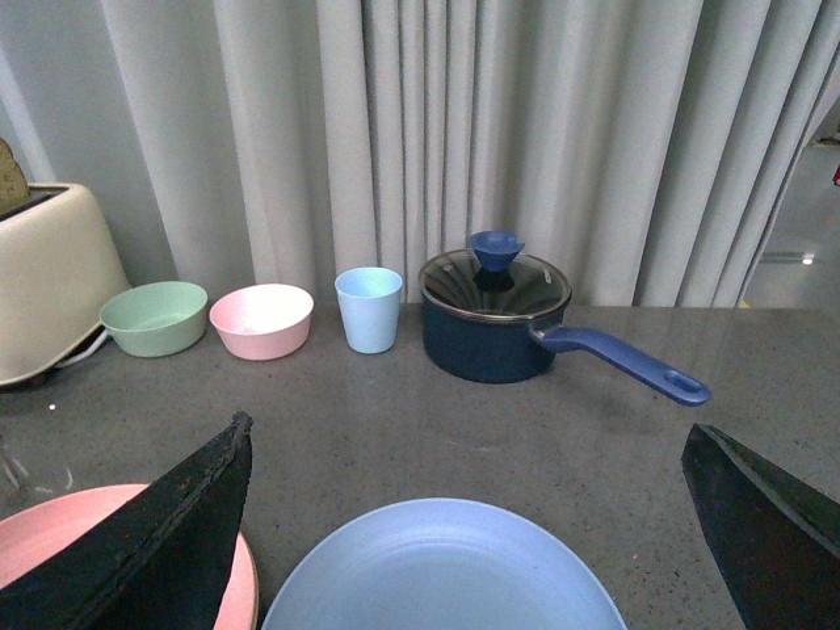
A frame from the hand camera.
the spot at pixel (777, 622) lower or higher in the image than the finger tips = lower
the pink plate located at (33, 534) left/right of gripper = left
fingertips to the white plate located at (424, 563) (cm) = 31.1
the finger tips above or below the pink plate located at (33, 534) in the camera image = above
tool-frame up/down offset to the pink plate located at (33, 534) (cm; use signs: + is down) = 24.9
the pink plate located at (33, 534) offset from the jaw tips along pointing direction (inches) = 6.6
